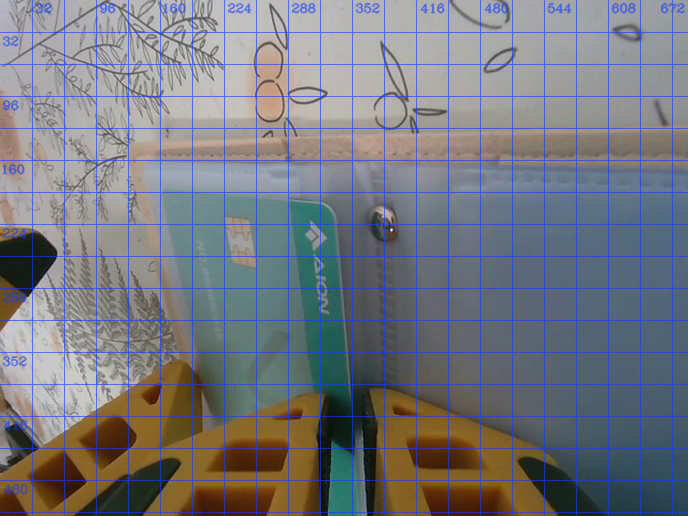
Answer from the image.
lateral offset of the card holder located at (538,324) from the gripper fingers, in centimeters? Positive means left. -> -3.0
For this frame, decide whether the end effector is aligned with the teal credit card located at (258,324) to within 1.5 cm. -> Nope.
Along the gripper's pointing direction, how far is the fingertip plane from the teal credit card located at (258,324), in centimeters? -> 1.4
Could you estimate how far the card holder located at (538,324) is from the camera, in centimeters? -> 6.8
